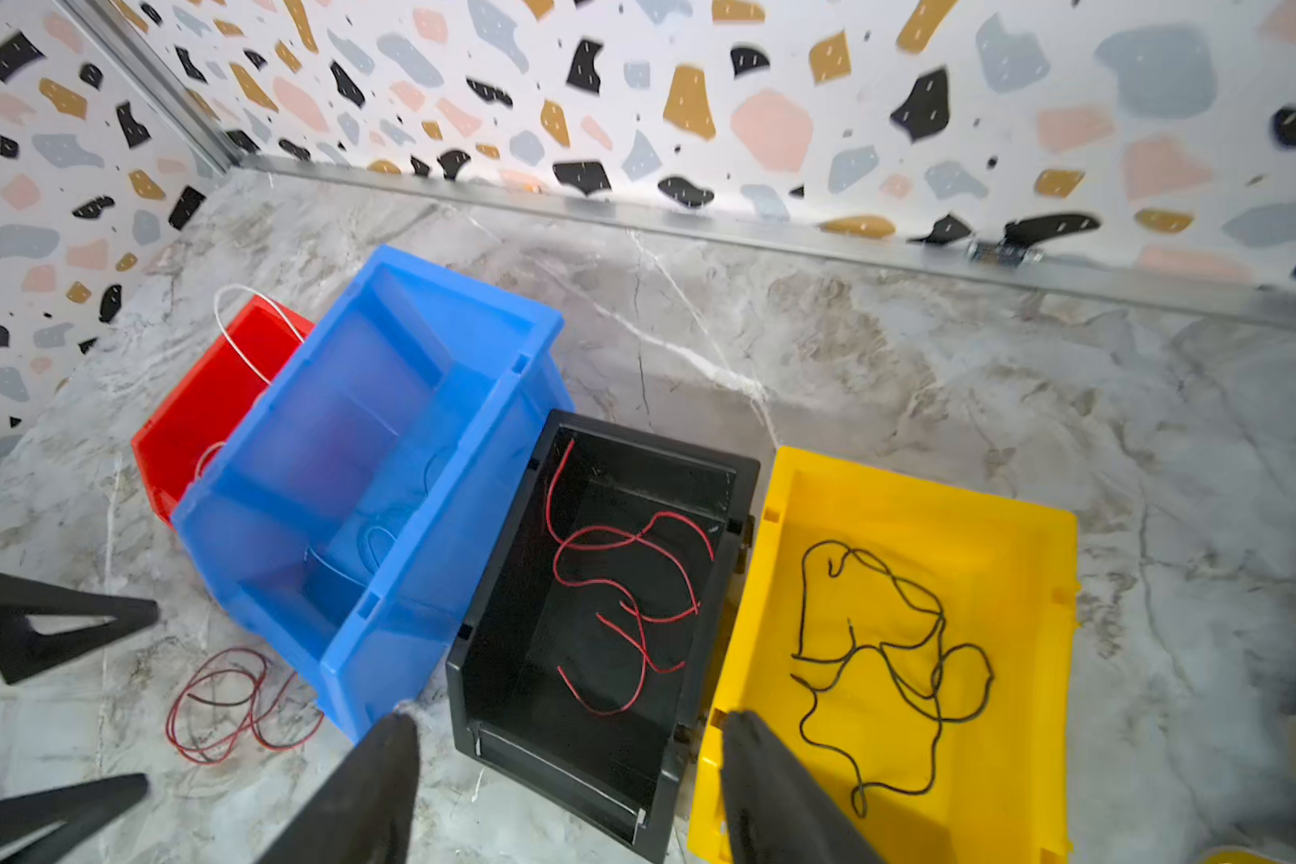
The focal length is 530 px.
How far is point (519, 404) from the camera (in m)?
0.292
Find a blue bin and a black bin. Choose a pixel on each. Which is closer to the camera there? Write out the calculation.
Blue bin: pixel (337, 520), depth ≈ 37.6 cm
Black bin: pixel (515, 612), depth ≈ 30.3 cm
Compare the depths: 30.3 < 37.6
Closer to the camera: black bin
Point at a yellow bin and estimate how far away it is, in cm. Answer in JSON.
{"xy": [973, 842], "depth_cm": 22.2}
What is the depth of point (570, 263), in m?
0.458
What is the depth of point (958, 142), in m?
0.331
